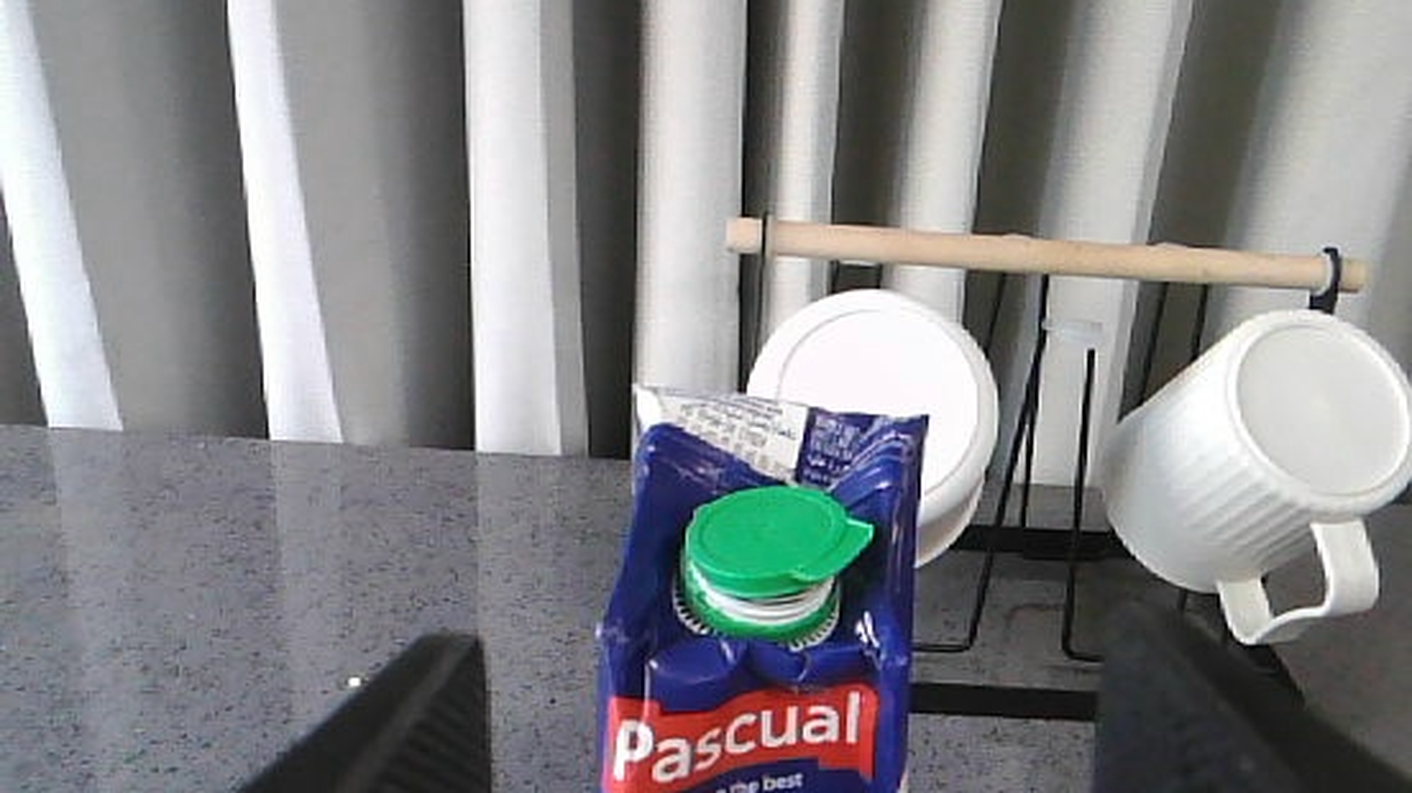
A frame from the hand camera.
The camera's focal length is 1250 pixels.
The cup near (1264, 451) lies at roughly 42.0 centimetres from the camera.
The span of the cup near (1264, 451) from edge to edge is 11.6 centimetres.
